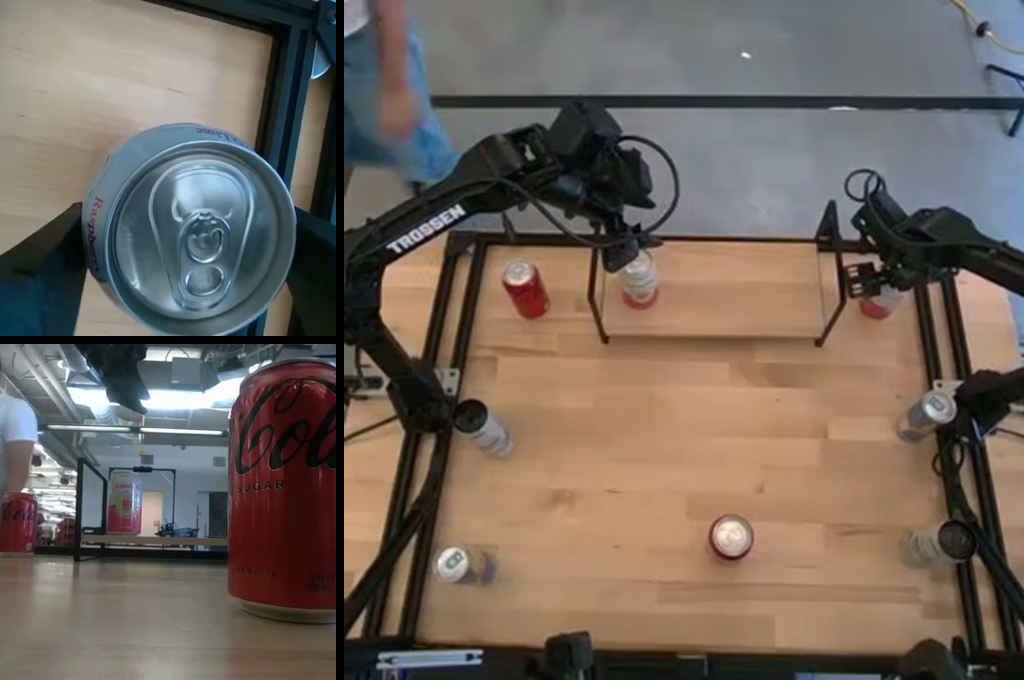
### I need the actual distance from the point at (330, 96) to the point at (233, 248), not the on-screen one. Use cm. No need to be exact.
19 cm

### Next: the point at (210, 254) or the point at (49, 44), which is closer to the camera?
the point at (210, 254)

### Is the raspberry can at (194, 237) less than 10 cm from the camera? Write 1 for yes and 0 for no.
1

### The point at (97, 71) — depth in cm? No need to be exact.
19 cm

